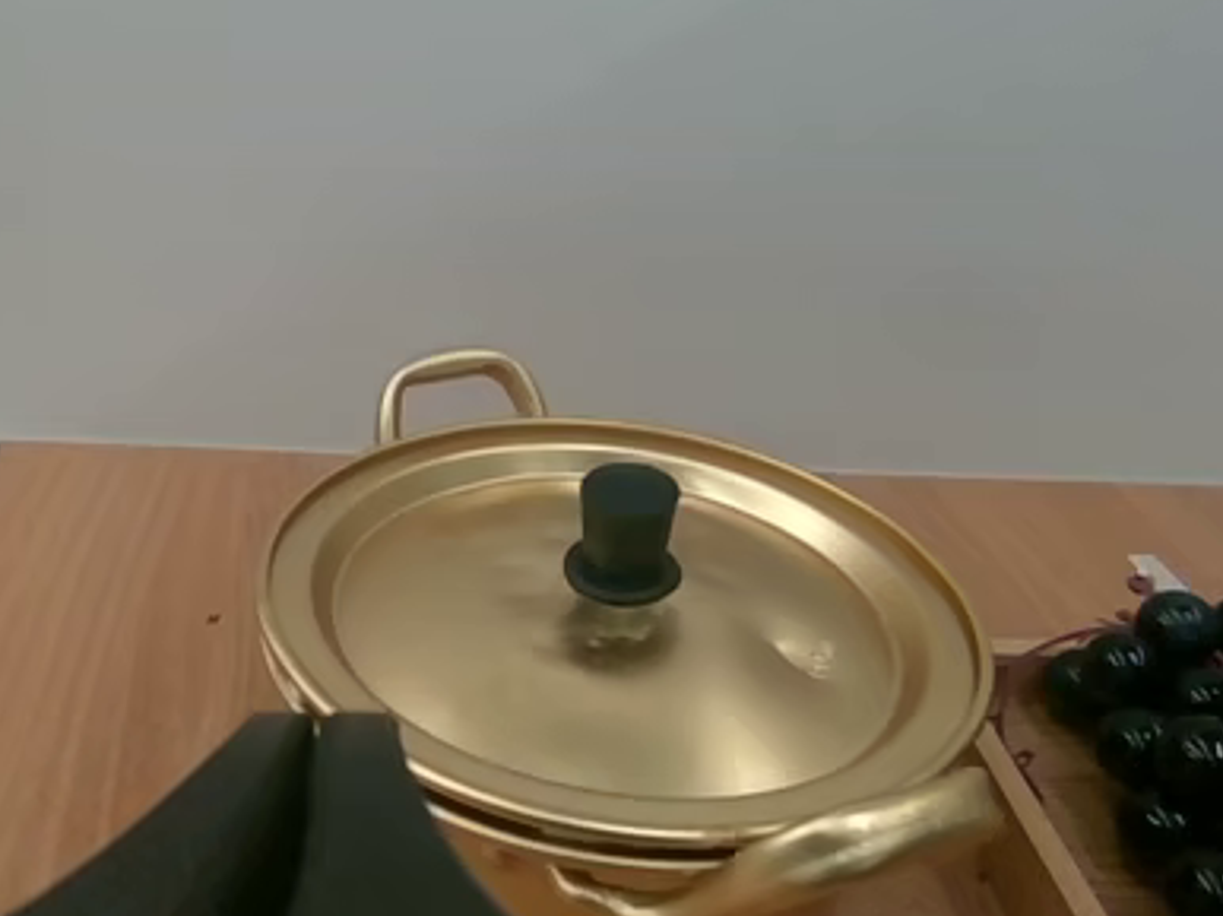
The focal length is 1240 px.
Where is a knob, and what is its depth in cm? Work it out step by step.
Position in the image: (616, 565)
Edge pixels: (622, 464), (622, 603)
Apparent size = 603 − 464 = 139 px
Real size ≈ 3.3 cm
Distance = focal length × real size ÷ apparent size = 1240 × 3.3 ÷ 139 = 29.4 cm
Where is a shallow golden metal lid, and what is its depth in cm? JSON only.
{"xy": [815, 670], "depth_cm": 27.7}
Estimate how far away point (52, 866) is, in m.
0.30
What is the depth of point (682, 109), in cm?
44.3
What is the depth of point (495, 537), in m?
0.32
